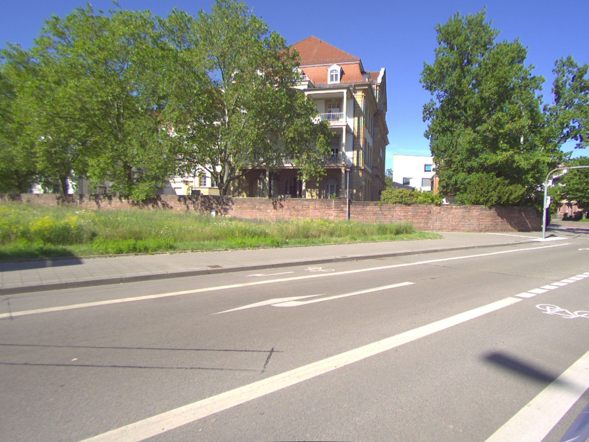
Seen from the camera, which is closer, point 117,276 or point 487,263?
point 117,276

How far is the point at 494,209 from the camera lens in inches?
1241

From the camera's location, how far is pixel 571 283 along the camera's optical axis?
8.23m

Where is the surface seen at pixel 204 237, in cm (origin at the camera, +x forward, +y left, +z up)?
(1442, 348, -63)

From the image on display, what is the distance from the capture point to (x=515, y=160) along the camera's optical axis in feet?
97.2

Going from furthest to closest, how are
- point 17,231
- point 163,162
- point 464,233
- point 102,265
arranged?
1. point 163,162
2. point 464,233
3. point 17,231
4. point 102,265

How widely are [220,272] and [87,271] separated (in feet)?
9.85

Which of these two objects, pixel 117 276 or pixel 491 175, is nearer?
pixel 117 276

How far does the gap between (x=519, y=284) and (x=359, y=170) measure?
34.5 metres

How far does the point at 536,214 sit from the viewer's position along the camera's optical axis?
3512 cm

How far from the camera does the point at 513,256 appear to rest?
1371 cm

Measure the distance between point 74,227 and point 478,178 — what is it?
102ft

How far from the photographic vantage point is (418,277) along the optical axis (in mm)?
8920

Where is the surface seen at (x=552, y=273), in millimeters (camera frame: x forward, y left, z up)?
(9711, -7088, -1385)

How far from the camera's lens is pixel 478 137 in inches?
1271

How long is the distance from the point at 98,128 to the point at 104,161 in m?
5.01

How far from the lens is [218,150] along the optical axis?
113ft

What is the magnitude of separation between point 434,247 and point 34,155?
136 feet

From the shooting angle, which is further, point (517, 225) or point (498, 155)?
point (517, 225)

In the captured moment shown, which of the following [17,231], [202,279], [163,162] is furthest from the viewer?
[163,162]

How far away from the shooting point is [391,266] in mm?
11018

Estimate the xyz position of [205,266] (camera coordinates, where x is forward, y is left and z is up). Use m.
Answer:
(9.77, 2.33, -1.15)

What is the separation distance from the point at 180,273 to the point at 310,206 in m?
22.0
